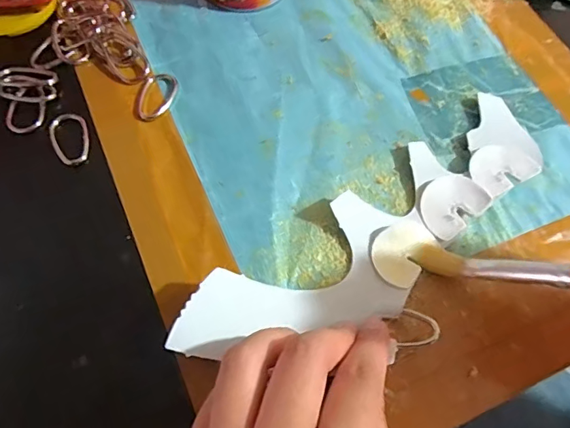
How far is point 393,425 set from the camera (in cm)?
20.6

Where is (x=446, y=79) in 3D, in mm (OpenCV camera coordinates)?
(101, -84, 296)

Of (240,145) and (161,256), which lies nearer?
(161,256)

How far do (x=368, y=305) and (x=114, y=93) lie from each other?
0.187m

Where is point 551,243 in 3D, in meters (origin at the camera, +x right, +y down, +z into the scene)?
(0.141, 0.016, 0.250)

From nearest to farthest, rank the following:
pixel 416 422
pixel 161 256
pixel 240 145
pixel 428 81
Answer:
pixel 416 422 < pixel 161 256 < pixel 240 145 < pixel 428 81

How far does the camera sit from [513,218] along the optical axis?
0.256 m

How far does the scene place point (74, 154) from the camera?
0.258 meters

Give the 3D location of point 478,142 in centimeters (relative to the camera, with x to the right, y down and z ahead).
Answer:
(11.0, -4.1, 26.8)

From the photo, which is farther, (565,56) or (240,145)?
(565,56)

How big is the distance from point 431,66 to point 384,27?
43 mm

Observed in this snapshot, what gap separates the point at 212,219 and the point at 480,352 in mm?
146

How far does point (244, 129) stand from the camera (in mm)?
267

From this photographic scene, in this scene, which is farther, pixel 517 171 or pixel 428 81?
pixel 428 81

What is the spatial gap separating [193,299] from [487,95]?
21.1 centimetres

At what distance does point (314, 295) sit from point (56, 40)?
0.218 m

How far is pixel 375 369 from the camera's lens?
181mm

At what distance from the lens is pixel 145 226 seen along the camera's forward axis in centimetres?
24.3

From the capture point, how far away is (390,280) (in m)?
0.232

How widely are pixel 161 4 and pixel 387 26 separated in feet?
0.492

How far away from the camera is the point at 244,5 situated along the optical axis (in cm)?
30.5

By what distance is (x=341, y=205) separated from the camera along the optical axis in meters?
0.241

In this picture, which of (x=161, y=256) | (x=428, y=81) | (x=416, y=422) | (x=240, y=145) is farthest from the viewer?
(x=428, y=81)
